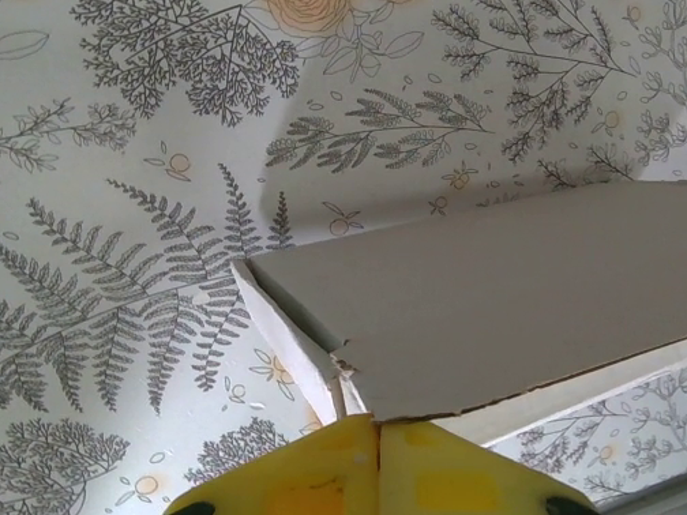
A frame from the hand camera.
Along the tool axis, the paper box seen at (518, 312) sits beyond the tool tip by 4.1 centimeters.
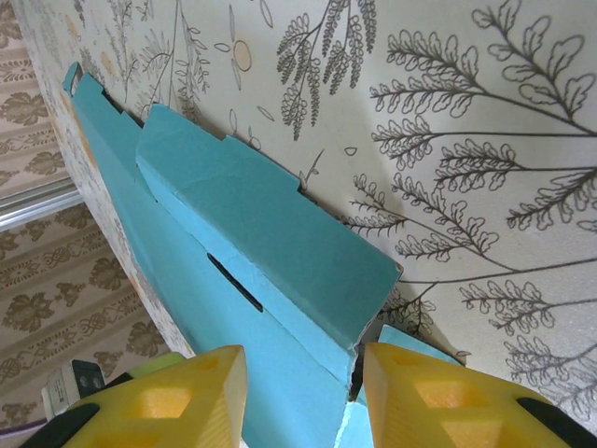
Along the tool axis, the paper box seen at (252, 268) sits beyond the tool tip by 2.8 centimeters.
